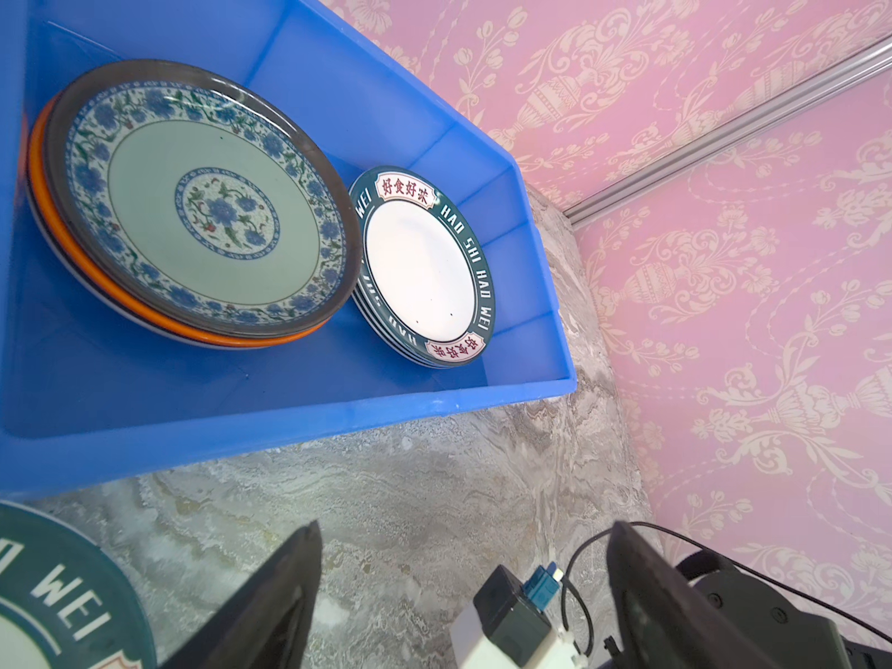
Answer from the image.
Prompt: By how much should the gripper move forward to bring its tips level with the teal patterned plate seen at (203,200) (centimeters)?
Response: 15.4 centimeters.

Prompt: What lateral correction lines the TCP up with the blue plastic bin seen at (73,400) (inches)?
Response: Roughly 6.7 inches to the left.

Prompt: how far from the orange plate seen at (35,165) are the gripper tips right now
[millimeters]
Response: About 211 millimeters straight-line.

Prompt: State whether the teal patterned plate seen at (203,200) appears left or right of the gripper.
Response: I'm going with left.

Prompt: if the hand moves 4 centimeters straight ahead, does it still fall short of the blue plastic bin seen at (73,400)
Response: yep

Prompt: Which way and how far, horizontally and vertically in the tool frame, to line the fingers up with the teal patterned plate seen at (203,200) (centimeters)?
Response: Shift 14.1 centimeters to the left and 5.4 centimeters up.

